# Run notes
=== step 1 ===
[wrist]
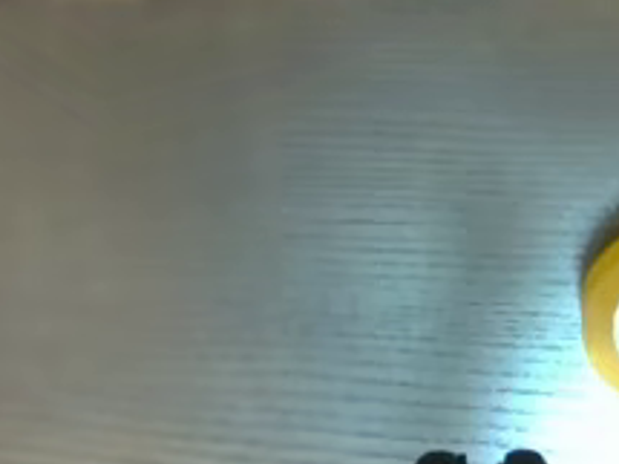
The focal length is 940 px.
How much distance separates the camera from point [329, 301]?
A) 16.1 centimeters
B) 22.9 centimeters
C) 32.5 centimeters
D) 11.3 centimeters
C
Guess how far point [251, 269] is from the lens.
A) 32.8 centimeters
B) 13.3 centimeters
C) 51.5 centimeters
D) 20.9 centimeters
A
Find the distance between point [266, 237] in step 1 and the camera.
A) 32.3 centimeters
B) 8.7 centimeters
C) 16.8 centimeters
A
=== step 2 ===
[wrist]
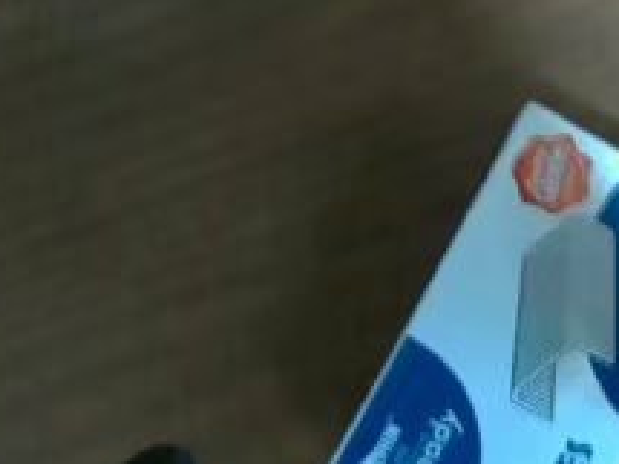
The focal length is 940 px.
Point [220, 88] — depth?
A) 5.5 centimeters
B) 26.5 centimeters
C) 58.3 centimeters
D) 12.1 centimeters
D
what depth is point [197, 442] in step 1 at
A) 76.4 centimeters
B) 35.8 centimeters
B
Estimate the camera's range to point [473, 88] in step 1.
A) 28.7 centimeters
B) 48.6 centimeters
A
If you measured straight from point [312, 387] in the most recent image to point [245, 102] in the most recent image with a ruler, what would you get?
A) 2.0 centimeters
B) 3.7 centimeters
B
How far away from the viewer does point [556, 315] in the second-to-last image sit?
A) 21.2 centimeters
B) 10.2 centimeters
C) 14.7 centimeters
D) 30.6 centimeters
D
